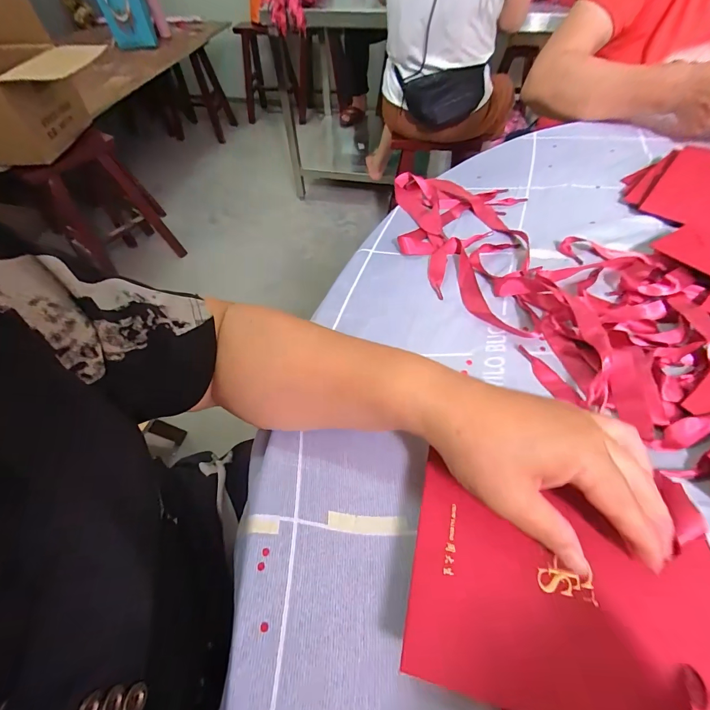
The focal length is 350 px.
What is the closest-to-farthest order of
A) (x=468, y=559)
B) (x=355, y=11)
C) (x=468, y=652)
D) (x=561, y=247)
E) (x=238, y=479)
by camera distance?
(x=468, y=652), (x=468, y=559), (x=561, y=247), (x=238, y=479), (x=355, y=11)

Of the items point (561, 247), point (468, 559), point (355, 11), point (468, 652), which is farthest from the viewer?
point (355, 11)

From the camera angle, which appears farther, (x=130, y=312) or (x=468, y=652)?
(x=130, y=312)

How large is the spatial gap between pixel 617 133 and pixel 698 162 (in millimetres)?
162

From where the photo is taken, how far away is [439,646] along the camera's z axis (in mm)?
192

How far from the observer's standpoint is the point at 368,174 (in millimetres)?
1841

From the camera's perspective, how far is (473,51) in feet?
3.504

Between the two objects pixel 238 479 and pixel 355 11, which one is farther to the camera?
pixel 355 11

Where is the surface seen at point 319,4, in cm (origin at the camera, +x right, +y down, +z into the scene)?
(-13.7, -135.7, 134.5)

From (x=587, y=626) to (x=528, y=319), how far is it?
25.6 cm

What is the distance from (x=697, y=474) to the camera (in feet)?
0.850

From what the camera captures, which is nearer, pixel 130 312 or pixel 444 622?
pixel 444 622

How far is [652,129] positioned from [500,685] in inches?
31.38

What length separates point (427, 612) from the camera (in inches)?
7.92

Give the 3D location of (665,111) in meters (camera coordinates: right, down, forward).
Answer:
(0.494, -0.387, 0.552)

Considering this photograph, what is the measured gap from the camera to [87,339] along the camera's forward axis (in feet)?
0.627

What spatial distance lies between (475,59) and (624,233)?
1002 millimetres

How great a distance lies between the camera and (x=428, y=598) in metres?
0.205

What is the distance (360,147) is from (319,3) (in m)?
0.724

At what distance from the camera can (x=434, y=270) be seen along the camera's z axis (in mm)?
396

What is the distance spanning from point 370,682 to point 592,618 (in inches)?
5.20

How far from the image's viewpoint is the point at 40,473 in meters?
0.160

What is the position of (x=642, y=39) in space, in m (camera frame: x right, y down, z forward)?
(0.517, -0.568, 0.624)
